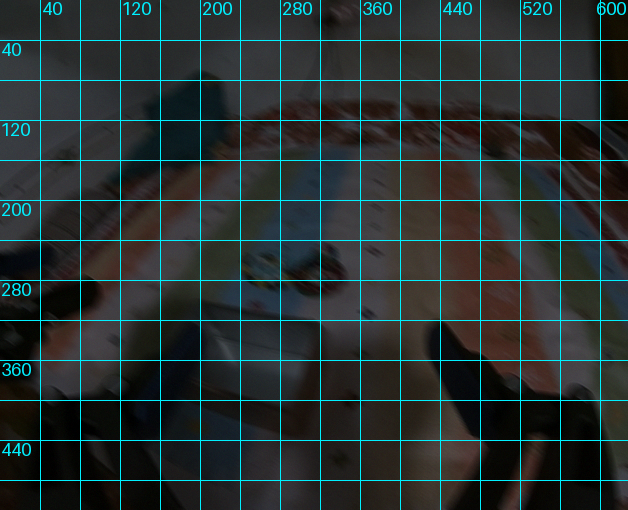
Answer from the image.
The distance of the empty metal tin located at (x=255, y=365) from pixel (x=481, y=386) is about 25.4 cm.
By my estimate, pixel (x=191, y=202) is 61.3 cm from the camera.
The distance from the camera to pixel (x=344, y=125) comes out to 89.1 cm.
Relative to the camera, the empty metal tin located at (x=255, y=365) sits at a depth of 27.8 cm.
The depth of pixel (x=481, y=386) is 6.5 cm.
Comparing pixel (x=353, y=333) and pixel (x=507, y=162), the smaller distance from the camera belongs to pixel (x=353, y=333).
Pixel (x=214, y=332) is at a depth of 29.8 cm.
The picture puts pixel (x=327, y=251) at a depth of 40.2 cm.
